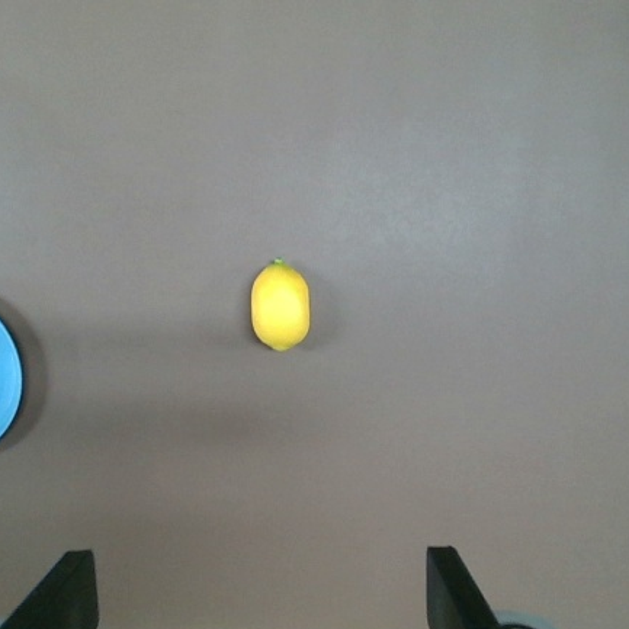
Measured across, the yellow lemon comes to 5.6 cm.
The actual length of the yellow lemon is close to 9.2 cm.
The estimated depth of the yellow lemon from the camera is 54.5 cm.
